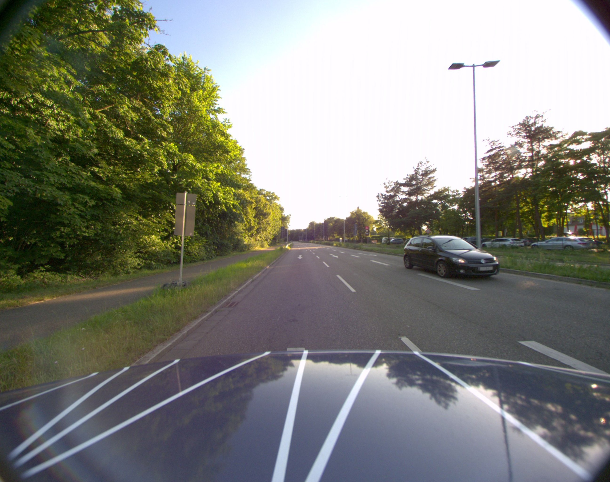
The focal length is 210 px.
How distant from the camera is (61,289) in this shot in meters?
7.10

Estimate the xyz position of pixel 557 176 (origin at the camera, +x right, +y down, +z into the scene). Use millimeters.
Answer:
(35219, -9284, 29980)

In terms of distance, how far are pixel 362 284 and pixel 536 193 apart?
135ft

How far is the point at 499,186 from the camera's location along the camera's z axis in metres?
37.9

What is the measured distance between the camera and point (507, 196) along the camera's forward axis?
112ft

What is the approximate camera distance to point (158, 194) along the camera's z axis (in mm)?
11199

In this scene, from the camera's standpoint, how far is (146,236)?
10.2 meters

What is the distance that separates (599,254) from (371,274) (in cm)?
2064

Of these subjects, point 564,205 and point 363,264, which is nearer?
point 363,264

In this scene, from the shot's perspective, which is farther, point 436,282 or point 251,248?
point 251,248

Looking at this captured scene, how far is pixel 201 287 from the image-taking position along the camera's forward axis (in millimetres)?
7192

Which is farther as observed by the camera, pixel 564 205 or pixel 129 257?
pixel 564 205

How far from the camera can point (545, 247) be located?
75.5ft

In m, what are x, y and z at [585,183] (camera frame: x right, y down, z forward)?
(34.57, -7.36, 26.47)

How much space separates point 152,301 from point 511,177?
2169 inches

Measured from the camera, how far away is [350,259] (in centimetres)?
1677

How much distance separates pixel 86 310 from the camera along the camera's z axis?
5.14 m

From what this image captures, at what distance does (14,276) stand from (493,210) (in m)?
59.6

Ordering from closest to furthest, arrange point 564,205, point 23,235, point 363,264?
point 23,235
point 363,264
point 564,205

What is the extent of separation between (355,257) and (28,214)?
1864cm

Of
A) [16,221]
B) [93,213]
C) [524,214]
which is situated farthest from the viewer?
[524,214]

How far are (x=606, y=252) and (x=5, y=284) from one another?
35079 millimetres

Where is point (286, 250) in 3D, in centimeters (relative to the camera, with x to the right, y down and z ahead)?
(-298, 104, 3330)
